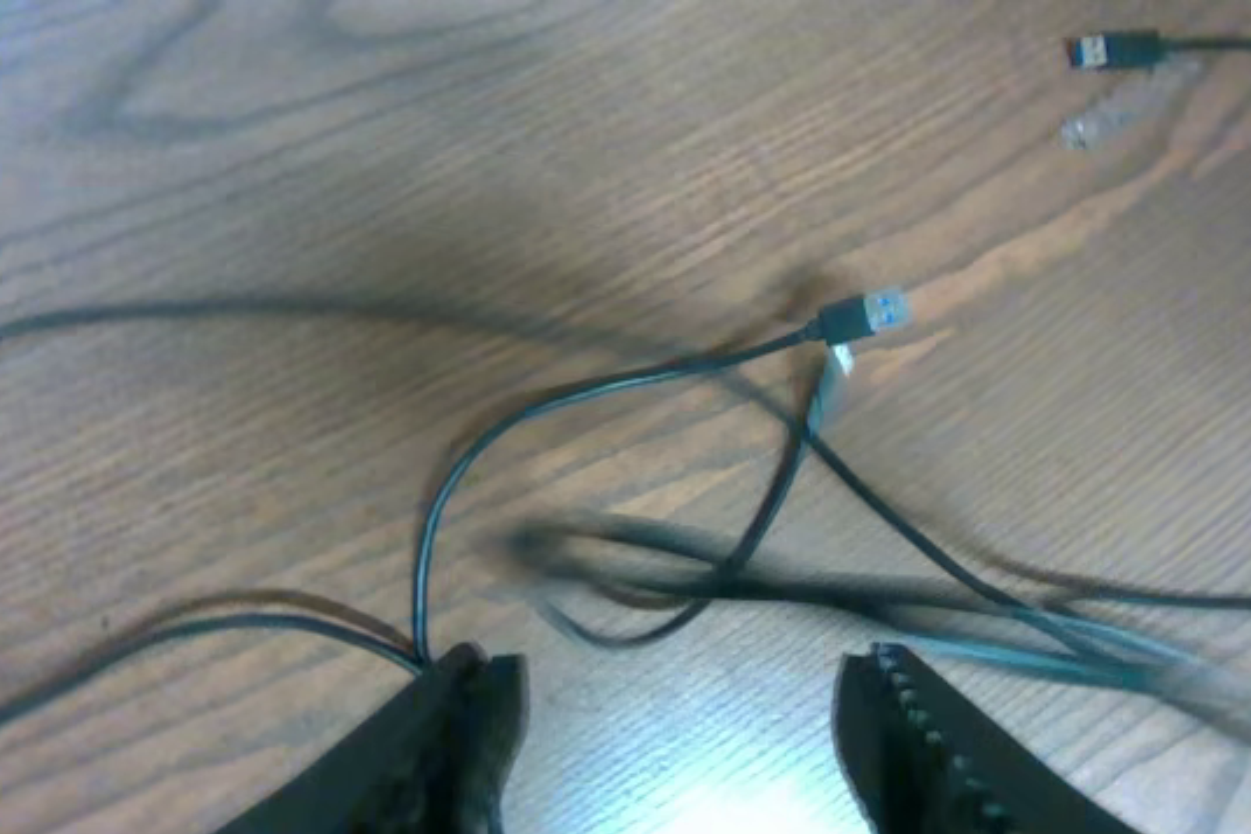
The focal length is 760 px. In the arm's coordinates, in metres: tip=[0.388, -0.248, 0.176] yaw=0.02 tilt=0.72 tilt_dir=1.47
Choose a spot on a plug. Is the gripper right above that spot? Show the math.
Plug: pixel (1133, 47)
Going straight down, the gripper lands at: (624, 643)
Offset right in the picture ≈ 0.226 m
Offset up in the picture ≈ 0.262 m
Picture right, in the arm's axes = (cos(yaw), sin(yaw)) = (cos(0.02), sin(0.02)) = (1.000, 0.020)
Picture up, in the arm's axes = (-sin(yaw), cos(yaw)) = (-0.020, 1.000)
Move = offset right × picture right + offset up × picture up = 0.226 × (1.000, 0.020) + 0.262 × (-0.020, 1.000) = (0.221, 0.267) m
Goal = tip + move = (0.388, -0.248) + (0.221, 0.267) = (0.609, 0.019) m
Length of the move = √(0.221² + 0.267²) = 0.347 m
Lined up (within 0.02 m)? 0.347 ≥ 0.02, so no
